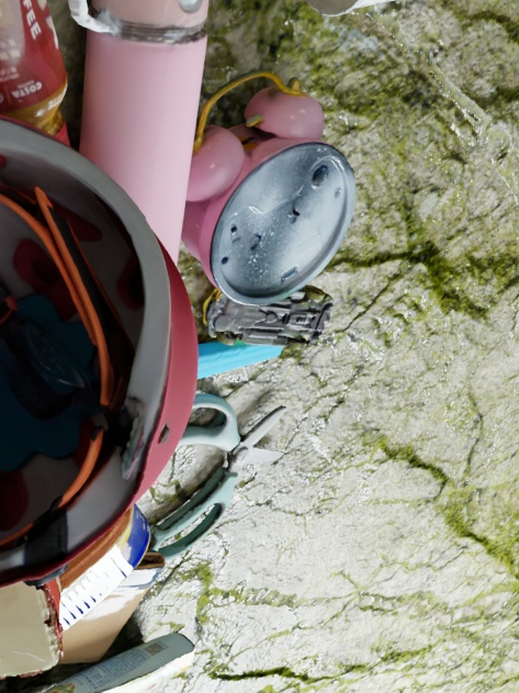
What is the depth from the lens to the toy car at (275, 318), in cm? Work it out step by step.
Edges: (204, 322), (330, 313)
Actual span across the line of sight ≈ 9.3 cm
Span in pixels = √((330 - 204)² + (322 - 313)²) = 126 px
Focal length ≈ 1010 px
Distance from the camera = focal length × actual span / span in pixels = 1010 × 9.3 / 126 = 74.5 cm
